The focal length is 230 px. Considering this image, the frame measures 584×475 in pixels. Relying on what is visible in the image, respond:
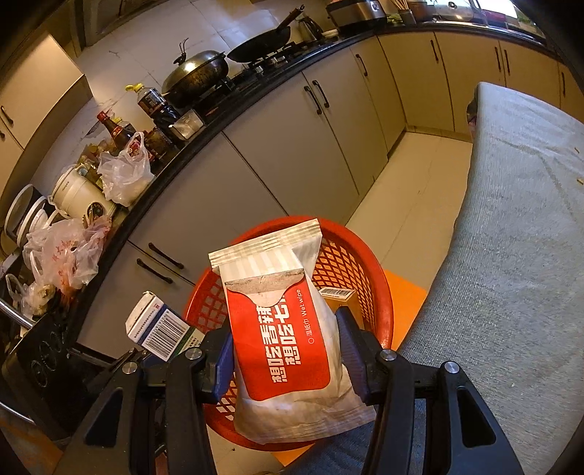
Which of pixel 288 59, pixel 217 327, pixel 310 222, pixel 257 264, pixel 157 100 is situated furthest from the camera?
pixel 288 59

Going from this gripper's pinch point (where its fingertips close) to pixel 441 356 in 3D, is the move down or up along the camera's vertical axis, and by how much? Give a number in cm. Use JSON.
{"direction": "down", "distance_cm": 2.4}

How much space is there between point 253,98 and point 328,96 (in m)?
0.358

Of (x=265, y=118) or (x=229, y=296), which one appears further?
(x=265, y=118)

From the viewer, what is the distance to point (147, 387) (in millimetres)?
59

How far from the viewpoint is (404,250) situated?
0.889 m

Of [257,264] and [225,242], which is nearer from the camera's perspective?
[257,264]

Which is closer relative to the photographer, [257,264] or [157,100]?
[257,264]

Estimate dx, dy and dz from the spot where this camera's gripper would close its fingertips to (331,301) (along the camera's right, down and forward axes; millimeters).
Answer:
(47, 18, 111)

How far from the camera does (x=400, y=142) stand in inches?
49.11

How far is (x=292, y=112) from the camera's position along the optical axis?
0.658m

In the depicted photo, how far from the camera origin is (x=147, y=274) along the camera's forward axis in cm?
54.0

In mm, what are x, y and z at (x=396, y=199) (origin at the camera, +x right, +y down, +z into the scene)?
(565, -272, 1046)

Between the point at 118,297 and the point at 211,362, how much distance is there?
62.2 cm

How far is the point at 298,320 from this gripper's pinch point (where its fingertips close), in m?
0.027

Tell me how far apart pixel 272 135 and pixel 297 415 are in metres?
0.721

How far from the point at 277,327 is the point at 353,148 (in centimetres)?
103.5

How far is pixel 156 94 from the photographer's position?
0.477 meters

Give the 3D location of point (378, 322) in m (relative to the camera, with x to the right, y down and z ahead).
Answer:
(0.056, 0.043, 0.125)

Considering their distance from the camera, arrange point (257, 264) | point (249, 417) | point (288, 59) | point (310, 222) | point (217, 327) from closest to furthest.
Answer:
point (249, 417) → point (257, 264) → point (310, 222) → point (217, 327) → point (288, 59)

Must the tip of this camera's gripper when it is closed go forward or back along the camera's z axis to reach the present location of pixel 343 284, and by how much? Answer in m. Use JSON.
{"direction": "forward", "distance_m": 0.116}

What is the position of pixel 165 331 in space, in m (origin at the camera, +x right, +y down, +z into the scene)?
(-0.081, 0.052, 0.124)

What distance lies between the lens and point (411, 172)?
1080mm

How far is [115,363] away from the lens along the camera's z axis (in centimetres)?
14.8

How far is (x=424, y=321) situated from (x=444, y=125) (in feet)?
5.060

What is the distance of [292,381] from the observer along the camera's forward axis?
0.300 feet

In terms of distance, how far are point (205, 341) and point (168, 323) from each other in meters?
0.058
